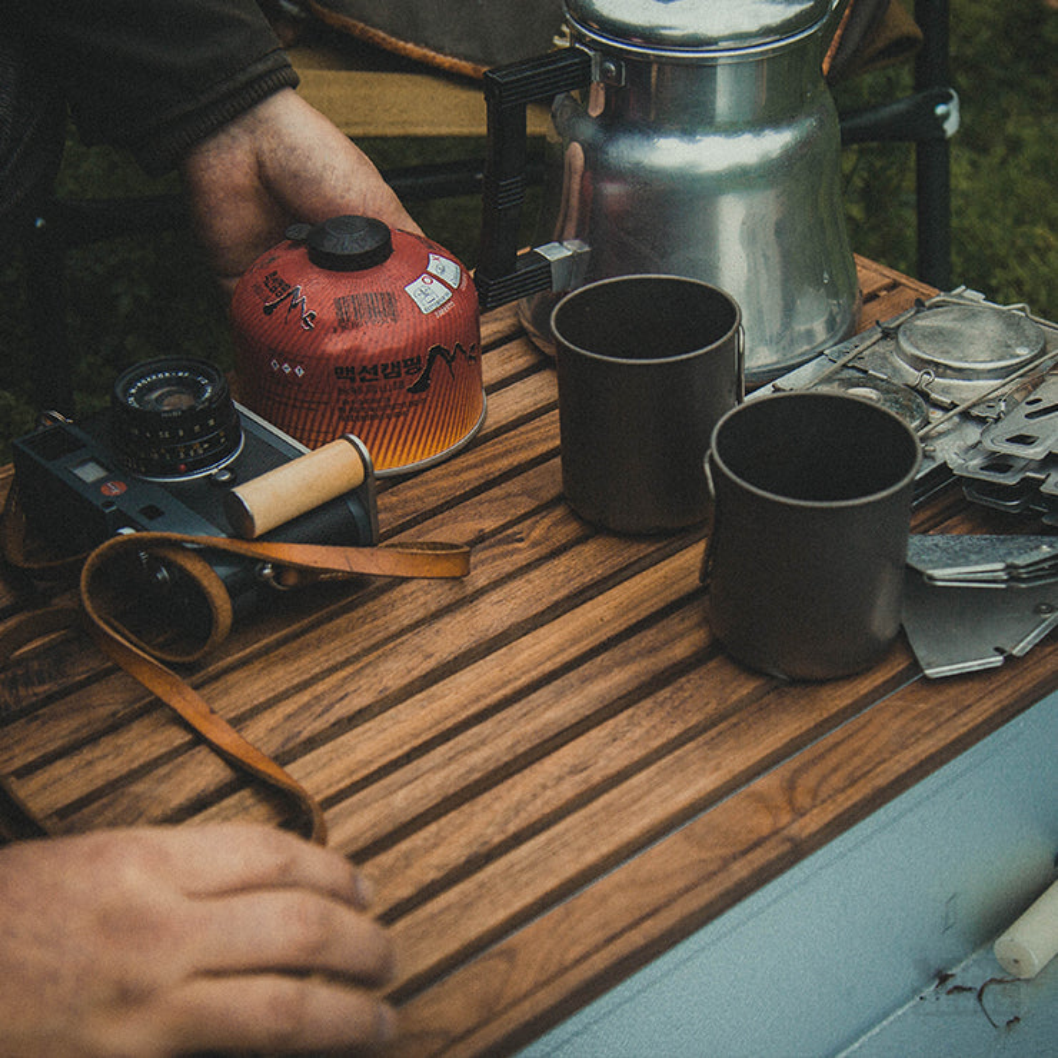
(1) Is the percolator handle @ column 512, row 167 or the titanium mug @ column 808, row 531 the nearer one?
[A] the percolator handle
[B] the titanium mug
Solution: B
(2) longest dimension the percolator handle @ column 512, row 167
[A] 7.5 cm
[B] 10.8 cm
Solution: B
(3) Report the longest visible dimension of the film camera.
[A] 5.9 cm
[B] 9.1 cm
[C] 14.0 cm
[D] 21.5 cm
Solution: C
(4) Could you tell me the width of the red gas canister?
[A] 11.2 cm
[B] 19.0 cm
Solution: A
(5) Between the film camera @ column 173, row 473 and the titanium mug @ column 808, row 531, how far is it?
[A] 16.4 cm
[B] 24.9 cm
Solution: B
